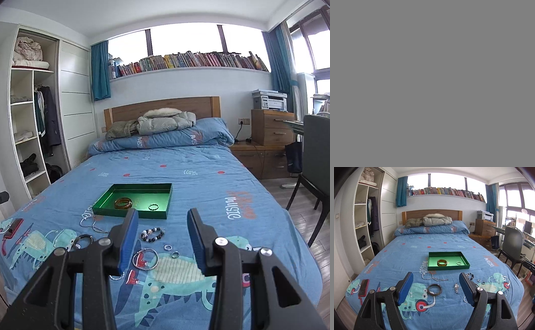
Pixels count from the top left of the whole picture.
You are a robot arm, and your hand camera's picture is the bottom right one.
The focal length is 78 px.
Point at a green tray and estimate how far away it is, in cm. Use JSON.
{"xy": [464, 267], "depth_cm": 51.8}
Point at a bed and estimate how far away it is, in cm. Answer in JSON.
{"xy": [459, 244], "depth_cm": 97.0}
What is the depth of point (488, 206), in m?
1.62
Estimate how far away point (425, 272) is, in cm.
50.0
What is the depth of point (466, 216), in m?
1.87
